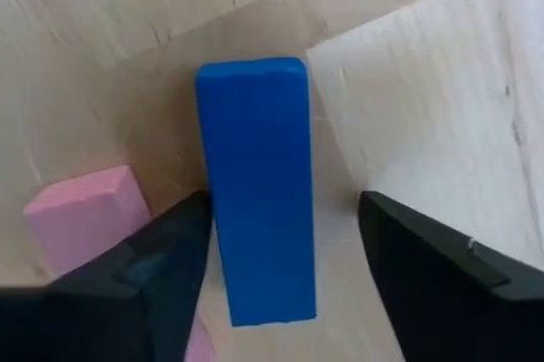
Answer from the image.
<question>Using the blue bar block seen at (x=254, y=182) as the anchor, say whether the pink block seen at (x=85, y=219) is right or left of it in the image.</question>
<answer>left</answer>
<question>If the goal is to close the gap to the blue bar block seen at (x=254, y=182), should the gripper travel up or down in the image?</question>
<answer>up</answer>
